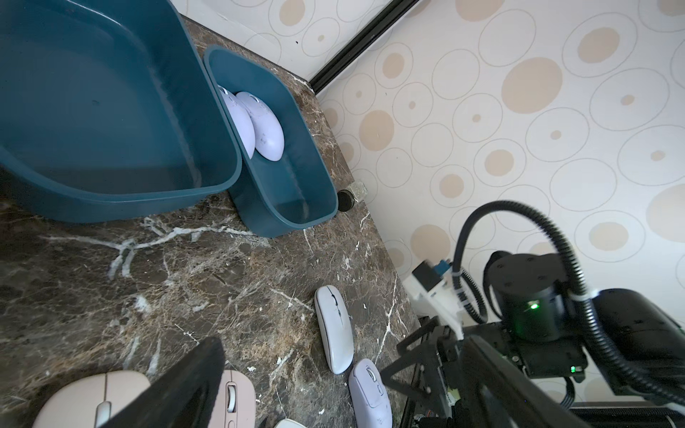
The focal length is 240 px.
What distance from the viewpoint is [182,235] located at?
24.3 centimetres

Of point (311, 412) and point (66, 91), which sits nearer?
point (66, 91)

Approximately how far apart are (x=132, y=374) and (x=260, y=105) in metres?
0.341

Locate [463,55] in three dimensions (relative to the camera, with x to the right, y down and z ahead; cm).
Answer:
(29.0, -34.7, 55.8)

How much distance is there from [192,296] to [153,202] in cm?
9.7

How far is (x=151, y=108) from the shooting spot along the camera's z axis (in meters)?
0.264

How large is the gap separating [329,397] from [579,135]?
65.7 centimetres

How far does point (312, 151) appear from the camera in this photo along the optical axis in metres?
0.409

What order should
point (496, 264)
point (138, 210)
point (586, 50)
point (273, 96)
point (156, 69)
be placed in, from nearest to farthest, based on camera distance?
1. point (138, 210)
2. point (496, 264)
3. point (156, 69)
4. point (273, 96)
5. point (586, 50)

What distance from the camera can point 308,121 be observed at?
0.573 metres

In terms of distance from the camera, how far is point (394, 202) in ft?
2.262

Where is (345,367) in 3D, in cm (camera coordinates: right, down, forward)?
(0.9, 20.2, 33.6)

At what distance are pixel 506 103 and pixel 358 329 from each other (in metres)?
0.556

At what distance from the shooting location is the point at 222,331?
0.239 metres

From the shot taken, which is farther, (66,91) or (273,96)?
(273,96)

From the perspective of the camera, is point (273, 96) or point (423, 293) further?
point (273, 96)

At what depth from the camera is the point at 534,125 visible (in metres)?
0.522

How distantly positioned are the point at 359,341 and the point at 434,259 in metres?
0.355

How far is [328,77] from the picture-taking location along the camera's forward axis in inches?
27.45

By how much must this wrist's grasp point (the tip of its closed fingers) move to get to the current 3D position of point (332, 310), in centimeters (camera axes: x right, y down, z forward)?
(-1.0, 7.9, 24.9)

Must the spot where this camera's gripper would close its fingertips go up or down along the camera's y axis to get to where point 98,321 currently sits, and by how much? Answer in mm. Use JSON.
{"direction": "down", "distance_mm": 23}

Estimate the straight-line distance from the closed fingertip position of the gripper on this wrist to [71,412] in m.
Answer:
0.173

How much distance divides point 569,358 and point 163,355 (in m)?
0.366

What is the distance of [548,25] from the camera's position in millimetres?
486

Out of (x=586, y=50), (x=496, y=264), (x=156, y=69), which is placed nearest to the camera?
(x=496, y=264)

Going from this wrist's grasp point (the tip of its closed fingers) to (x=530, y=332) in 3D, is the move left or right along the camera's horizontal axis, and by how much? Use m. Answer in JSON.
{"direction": "right", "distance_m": 0.184}

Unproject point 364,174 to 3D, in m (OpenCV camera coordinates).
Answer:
(0.074, -0.109, 0.719)
